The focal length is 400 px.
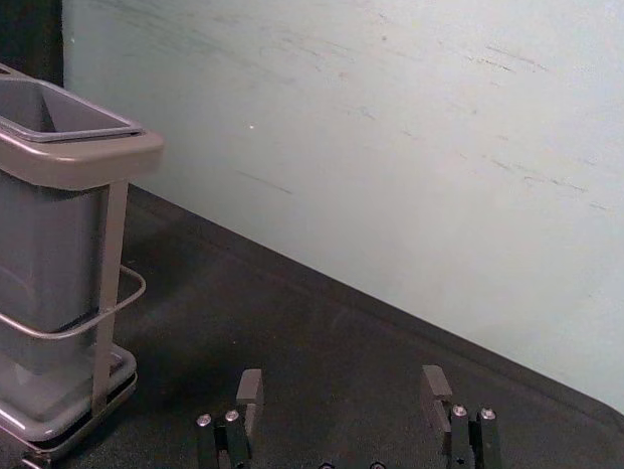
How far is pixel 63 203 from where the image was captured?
15.0 centimetres

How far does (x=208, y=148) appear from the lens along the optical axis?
0.770m

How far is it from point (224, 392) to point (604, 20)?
0.643 meters

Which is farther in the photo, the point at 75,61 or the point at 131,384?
the point at 75,61

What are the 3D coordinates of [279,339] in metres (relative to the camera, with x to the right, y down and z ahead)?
(-0.026, 0.086, 0.325)

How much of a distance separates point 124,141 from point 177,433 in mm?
173

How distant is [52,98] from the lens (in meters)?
0.182

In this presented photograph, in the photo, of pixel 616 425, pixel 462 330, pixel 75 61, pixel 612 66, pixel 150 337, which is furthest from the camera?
pixel 75 61

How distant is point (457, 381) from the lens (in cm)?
34.3

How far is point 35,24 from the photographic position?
2.415 ft

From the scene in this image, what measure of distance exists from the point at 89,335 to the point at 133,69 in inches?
28.37

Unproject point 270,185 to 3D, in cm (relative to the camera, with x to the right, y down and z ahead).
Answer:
(-7.8, -9.3, 75.6)

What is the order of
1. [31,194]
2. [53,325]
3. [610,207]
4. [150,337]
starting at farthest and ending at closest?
1. [610,207]
2. [150,337]
3. [53,325]
4. [31,194]

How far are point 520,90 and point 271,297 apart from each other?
1.582 ft

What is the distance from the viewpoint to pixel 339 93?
65.6 cm

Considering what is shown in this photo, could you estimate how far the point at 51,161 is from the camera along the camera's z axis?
127mm

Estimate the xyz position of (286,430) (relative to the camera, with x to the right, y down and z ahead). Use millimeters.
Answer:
(-16, 128, 258)

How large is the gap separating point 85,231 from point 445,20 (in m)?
0.589

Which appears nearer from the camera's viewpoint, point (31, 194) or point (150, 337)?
point (31, 194)

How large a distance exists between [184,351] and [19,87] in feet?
0.624

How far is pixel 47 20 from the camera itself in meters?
0.738

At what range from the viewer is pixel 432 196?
0.667 m

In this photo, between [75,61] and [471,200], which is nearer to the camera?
[471,200]
